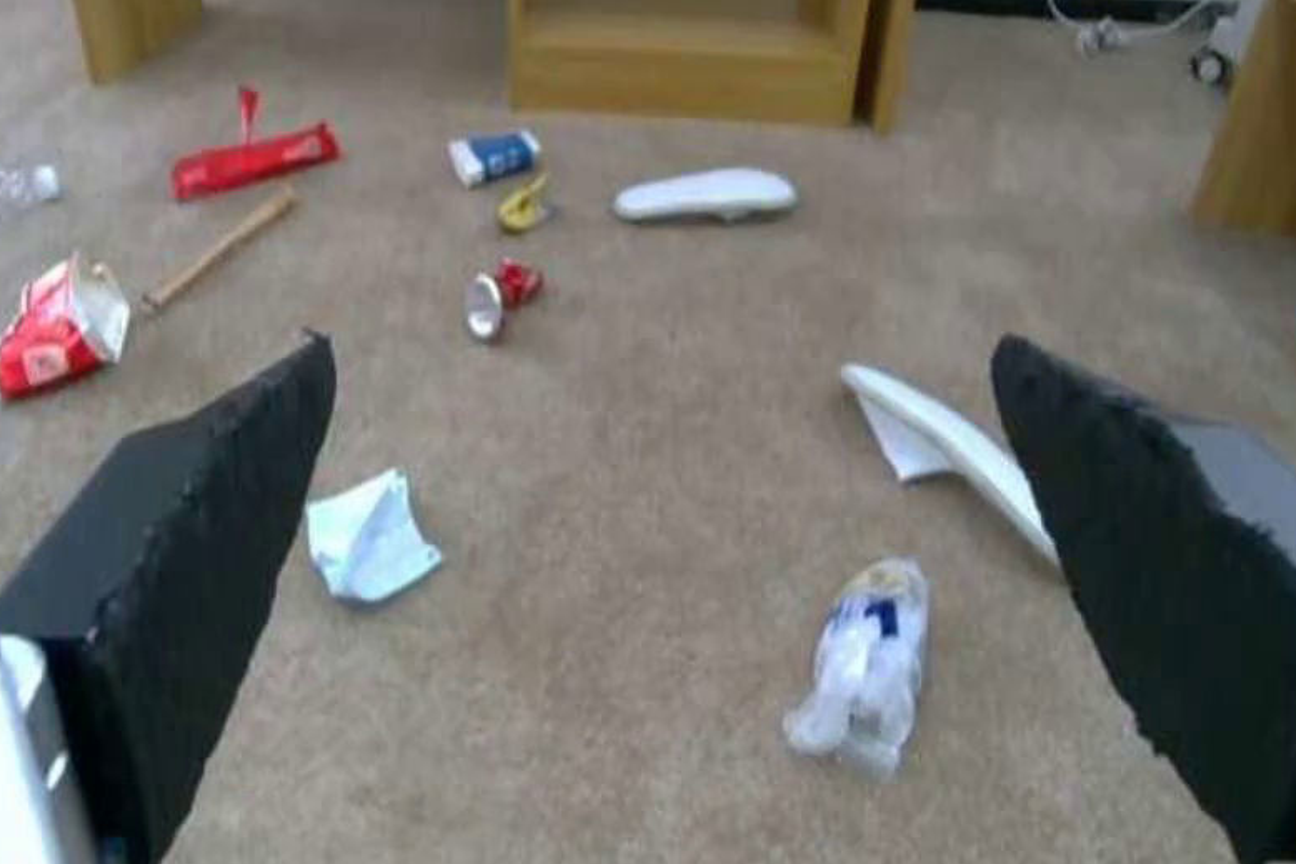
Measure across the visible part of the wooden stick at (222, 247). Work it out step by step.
Actual size ≈ 23.7 cm
Opposite edges: (143, 308), (294, 193)
Size in pixels = sqrt((294 - 143)^2 + (308 - 193)^2) = 190 px
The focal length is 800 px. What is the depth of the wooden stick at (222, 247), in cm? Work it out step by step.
Depth = focal length * actual size / size in pixels = 800 * 23.7 / 190 = 99.8 cm
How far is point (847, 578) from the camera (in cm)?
67.4
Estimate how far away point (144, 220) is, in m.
1.02
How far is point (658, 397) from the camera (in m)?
0.83
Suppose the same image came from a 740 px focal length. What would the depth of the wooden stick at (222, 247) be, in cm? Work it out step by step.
Depth = focal length * actual size / size in pixels = 740 * 23.7 / 190 = 92.3 cm
